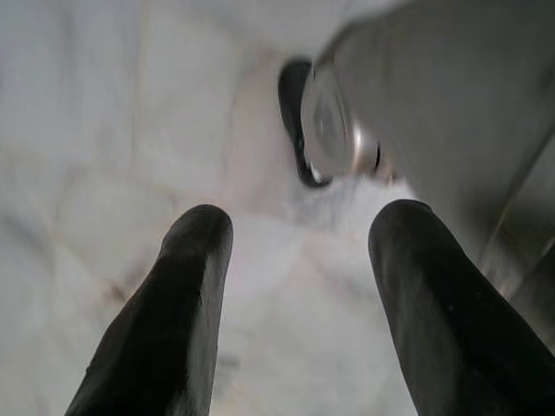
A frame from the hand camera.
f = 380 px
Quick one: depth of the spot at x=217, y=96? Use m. About 0.540 metres.
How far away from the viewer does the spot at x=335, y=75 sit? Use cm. 23.3 centimetres, roughly.
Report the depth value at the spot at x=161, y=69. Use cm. Approximately 53.0 centimetres.
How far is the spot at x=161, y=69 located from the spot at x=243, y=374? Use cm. Estimated: 54.9 centimetres.
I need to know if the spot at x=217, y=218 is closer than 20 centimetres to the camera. Yes.
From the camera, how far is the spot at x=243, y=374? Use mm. I'd say 705 millimetres.
